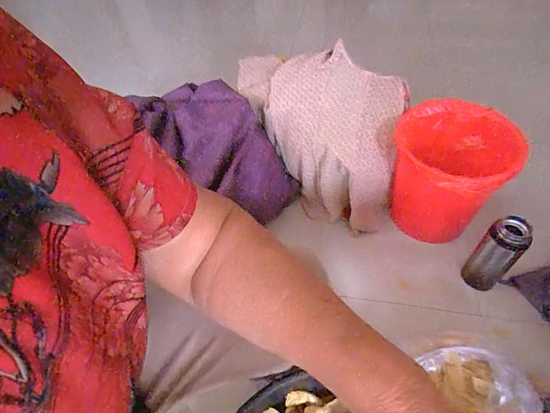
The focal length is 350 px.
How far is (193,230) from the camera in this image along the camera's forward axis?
0.285 meters

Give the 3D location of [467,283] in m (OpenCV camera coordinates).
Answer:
(0.440, 0.177, 0.793)

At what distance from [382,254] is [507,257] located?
27.6cm

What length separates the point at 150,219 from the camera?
234mm

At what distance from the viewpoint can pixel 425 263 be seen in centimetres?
85.1

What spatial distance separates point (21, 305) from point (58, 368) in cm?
4.3

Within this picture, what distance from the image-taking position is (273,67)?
92.7 centimetres

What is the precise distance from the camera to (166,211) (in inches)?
9.59

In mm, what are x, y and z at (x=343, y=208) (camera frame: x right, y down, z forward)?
(182, 4, 916)

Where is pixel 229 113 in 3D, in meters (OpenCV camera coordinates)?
(-0.119, -0.246, 0.916)

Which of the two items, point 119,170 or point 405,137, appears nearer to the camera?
point 119,170

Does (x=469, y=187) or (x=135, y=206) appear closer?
(x=135, y=206)

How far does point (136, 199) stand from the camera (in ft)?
0.724

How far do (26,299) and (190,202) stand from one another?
0.378ft

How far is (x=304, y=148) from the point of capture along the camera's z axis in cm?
89.2

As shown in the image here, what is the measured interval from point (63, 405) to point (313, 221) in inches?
32.52

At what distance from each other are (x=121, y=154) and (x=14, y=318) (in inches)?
3.86

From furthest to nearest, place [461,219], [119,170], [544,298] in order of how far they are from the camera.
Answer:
[461,219], [544,298], [119,170]

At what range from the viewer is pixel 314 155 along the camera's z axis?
87.9 centimetres

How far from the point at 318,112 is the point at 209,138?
0.300 m

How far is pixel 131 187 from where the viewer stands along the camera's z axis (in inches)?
8.46

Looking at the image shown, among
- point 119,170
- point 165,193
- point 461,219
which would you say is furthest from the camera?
point 461,219

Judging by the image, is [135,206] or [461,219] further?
[461,219]
